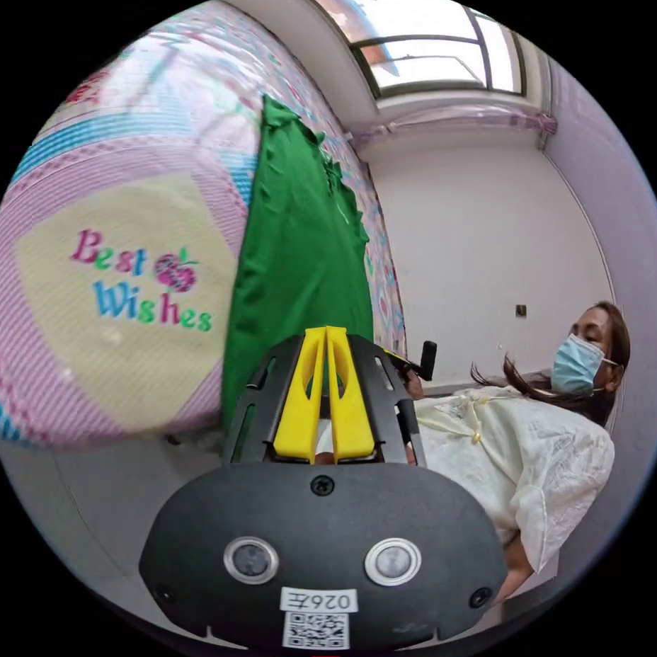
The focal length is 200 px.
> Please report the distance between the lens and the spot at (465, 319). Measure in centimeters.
around 139.2 centimeters
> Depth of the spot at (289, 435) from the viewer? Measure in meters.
around 0.065 meters
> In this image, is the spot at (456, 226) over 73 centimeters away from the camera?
yep
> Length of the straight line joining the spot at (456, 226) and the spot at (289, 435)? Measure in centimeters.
around 202.3 centimeters
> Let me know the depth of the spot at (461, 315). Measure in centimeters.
around 140.6 centimeters
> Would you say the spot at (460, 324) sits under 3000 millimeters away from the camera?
yep
